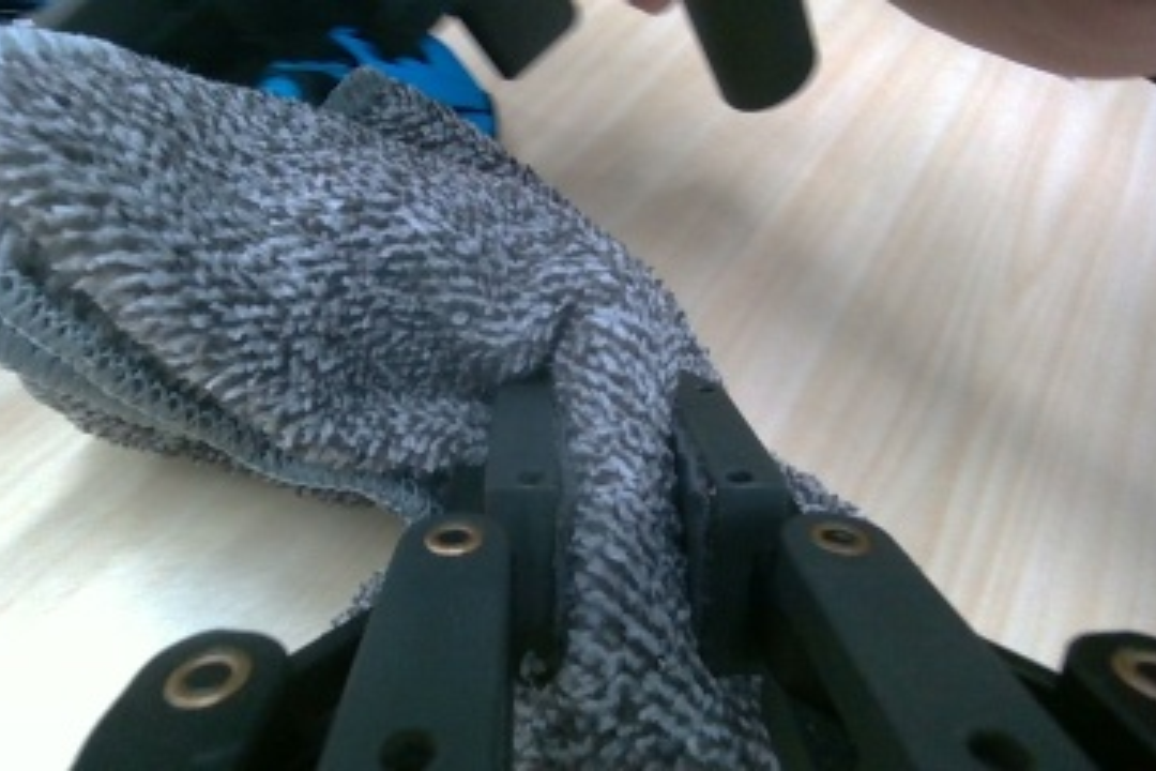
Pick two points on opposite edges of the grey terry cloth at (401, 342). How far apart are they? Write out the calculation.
Actual span: about 5.7 cm
Edges: (296, 488), (526, 170)
Span in pixels = sqrt((526 - 296)^2 + (488 - 170)^2) = 392 px
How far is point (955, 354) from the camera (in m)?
0.179
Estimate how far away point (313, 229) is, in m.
0.082
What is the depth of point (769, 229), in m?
0.187
